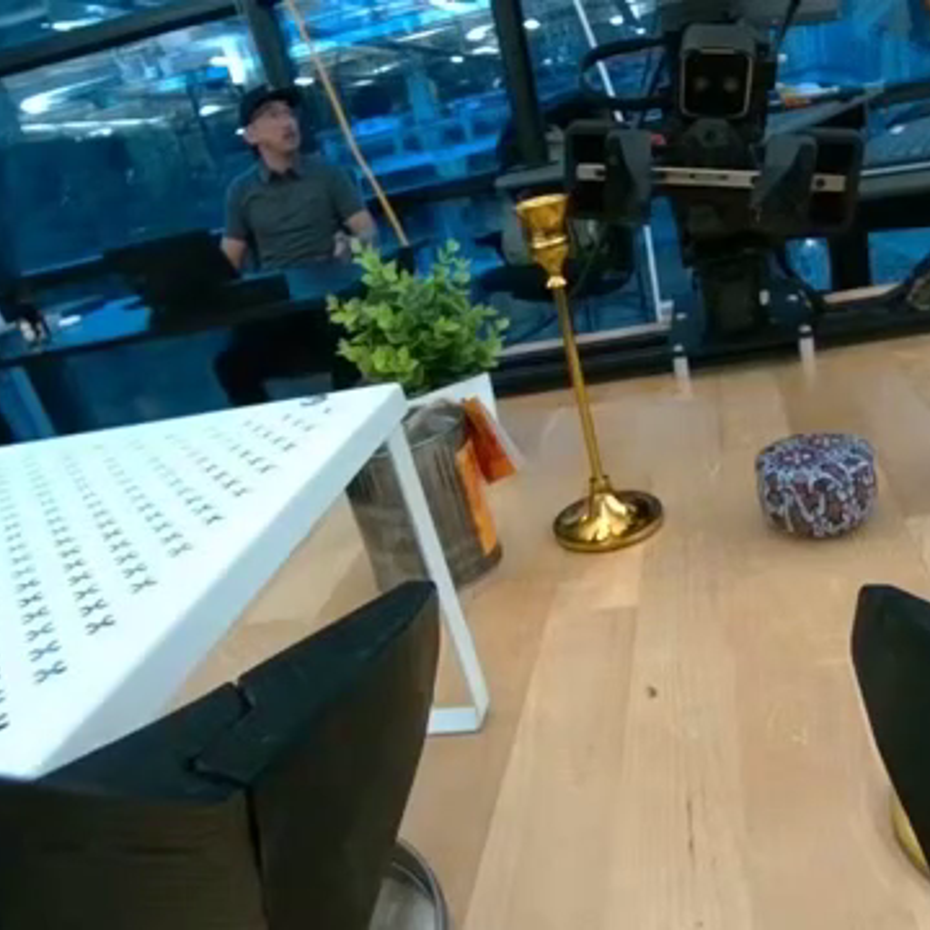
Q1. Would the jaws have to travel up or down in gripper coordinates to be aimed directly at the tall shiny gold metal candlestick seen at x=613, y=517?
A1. Down.

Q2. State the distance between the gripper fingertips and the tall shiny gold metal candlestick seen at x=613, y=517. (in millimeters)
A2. 391 mm.

